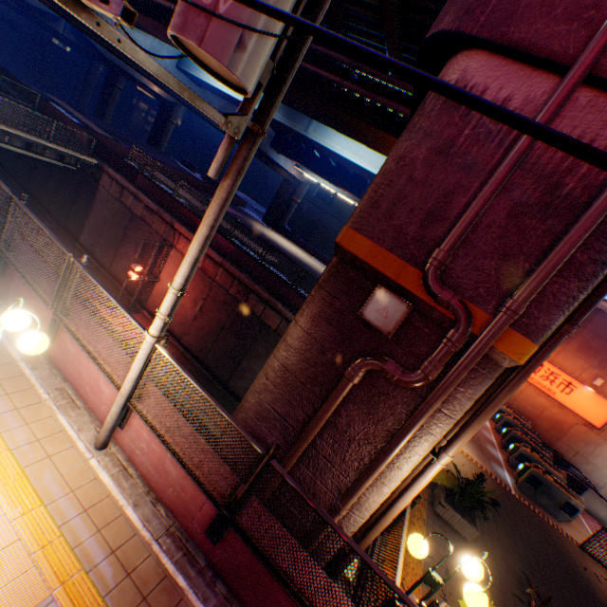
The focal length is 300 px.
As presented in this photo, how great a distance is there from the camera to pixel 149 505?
4.66m

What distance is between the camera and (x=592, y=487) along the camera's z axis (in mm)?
14117

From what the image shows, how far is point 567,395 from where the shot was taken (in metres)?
17.5

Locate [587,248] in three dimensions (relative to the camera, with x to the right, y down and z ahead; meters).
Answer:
(3.46, -0.67, 3.70)

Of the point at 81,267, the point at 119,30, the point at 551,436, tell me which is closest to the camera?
the point at 81,267

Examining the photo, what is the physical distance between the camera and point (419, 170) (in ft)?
14.5

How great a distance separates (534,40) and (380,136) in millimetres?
5538

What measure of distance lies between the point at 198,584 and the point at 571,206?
22.8 feet

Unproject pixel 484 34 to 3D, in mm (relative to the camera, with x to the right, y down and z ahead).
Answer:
(2355, -3504, 3955)

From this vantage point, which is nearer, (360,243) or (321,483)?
(360,243)

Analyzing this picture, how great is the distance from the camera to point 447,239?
4.07 m

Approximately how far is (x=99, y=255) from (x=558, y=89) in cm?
2511

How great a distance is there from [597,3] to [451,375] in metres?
4.68

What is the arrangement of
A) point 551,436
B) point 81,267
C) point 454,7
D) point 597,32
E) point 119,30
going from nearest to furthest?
point 597,32 → point 454,7 → point 81,267 → point 119,30 → point 551,436

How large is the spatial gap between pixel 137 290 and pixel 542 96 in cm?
1975

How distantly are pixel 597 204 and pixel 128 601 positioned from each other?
722cm

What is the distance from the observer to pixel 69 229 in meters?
22.8

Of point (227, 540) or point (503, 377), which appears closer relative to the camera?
point (227, 540)

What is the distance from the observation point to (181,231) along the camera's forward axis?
1806 centimetres

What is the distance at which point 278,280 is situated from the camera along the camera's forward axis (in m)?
16.0

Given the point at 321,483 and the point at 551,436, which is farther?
the point at 551,436

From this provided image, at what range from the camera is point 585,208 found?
3678 millimetres

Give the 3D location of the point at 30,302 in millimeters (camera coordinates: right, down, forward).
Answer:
(-5489, -29, 6109)
